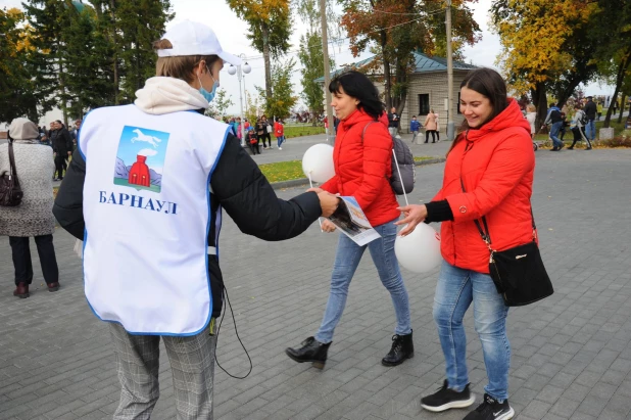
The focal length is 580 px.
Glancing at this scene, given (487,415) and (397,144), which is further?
(397,144)

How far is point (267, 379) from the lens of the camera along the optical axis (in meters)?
3.96

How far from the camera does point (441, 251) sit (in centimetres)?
325

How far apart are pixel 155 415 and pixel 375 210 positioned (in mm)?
1888

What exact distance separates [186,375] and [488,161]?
5.80 feet

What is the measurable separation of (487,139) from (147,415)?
204 cm

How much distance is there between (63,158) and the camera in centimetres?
1764

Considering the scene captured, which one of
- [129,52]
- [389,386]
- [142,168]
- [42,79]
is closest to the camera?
[142,168]

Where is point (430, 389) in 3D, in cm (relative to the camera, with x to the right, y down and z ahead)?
(74, 116, 371)

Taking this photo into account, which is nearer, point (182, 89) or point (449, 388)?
point (182, 89)

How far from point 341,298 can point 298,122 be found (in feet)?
243

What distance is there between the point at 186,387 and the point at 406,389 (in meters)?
1.97

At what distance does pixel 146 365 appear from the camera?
2256 mm

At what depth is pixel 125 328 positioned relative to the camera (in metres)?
2.10

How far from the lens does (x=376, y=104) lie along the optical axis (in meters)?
3.75

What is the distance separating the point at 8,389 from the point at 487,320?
10.6 feet

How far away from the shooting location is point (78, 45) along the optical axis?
134 ft

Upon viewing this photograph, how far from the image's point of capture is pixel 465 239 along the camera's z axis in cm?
303

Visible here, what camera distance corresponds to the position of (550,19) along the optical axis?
29.5 m

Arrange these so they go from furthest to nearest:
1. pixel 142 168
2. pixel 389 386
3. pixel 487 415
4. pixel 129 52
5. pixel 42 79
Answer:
pixel 42 79, pixel 129 52, pixel 389 386, pixel 487 415, pixel 142 168

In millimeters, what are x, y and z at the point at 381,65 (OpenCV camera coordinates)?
(4637, -10136, 40594)

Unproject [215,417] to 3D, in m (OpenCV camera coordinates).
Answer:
(-0.60, 1.25, 3.47)

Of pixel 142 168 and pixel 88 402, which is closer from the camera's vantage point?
pixel 142 168
